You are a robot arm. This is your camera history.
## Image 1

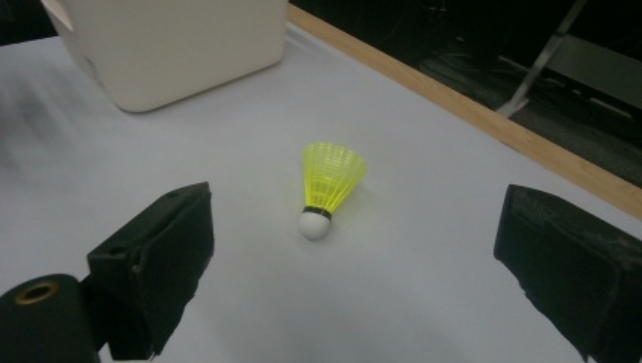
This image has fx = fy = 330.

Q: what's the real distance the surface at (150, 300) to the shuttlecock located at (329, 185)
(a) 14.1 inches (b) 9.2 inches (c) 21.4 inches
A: b
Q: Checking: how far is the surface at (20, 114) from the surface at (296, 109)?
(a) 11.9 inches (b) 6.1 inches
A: a
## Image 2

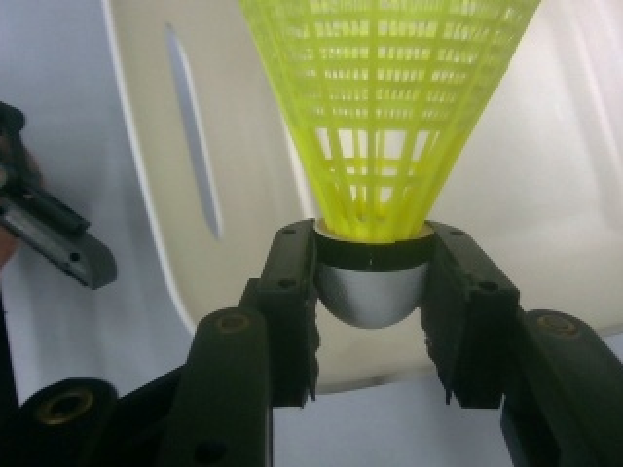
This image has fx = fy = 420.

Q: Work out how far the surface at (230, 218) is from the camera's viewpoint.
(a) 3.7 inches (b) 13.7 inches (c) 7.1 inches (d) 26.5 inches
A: c
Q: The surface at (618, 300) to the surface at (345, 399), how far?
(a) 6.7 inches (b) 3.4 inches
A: a
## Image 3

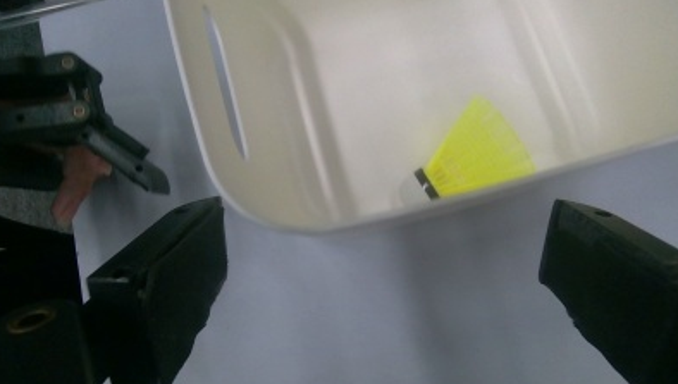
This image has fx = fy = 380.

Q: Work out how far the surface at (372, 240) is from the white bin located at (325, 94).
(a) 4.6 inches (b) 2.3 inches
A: a
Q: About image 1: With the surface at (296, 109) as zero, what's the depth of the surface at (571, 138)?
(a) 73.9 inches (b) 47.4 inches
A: b
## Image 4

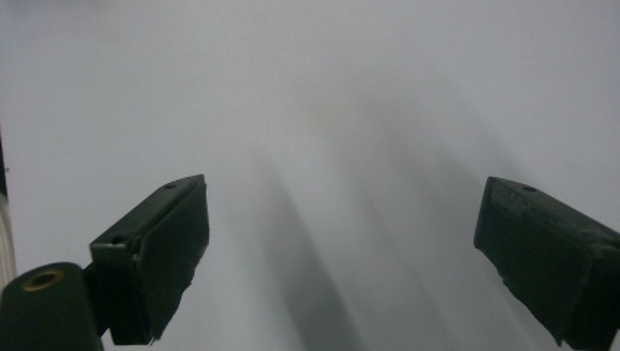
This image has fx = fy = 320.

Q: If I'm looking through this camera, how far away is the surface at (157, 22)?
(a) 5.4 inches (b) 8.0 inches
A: b
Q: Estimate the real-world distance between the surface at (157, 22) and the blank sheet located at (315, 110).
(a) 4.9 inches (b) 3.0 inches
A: a
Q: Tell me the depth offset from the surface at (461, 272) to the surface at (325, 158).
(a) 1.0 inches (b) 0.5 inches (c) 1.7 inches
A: a
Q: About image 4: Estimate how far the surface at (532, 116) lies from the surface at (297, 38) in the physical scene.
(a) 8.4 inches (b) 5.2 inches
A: b
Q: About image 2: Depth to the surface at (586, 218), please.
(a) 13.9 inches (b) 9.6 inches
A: b
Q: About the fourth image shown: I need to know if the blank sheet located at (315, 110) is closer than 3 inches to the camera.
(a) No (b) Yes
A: a
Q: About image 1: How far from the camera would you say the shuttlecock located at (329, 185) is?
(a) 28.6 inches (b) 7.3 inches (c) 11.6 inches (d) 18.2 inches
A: c
